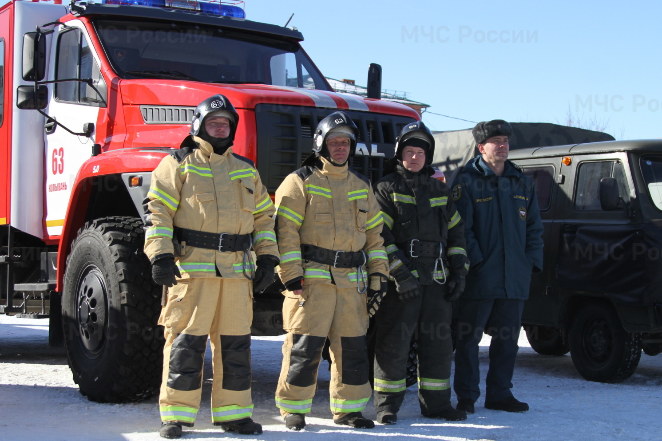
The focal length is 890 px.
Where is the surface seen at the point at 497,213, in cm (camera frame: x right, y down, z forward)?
(121, -5, 646)

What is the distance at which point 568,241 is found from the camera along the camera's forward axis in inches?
322

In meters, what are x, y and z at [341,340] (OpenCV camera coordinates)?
(0.07, 0.76, 5.67)

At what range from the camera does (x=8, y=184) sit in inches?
303

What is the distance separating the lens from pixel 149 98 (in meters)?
6.39

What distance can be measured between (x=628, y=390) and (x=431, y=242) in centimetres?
258

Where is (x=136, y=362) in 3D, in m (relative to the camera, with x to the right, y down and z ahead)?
(-1.30, 0.95, 5.96)

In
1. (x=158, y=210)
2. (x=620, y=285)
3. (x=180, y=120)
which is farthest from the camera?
(x=620, y=285)

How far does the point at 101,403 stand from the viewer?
626 cm

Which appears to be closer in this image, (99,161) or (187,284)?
(187,284)

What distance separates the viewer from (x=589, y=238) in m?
7.94

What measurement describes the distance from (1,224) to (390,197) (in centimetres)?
374

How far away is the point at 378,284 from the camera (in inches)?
225

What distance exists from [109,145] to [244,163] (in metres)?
1.56

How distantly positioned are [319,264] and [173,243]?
928mm

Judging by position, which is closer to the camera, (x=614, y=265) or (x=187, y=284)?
(x=187, y=284)

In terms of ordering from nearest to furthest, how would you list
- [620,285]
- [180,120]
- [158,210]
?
[158,210] < [180,120] < [620,285]

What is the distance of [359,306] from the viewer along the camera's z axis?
571 cm

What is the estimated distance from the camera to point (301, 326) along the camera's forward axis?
18.2ft

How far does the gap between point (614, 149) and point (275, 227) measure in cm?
379

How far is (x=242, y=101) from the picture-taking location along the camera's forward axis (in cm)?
599

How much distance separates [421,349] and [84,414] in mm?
2296

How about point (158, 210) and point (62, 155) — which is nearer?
point (158, 210)
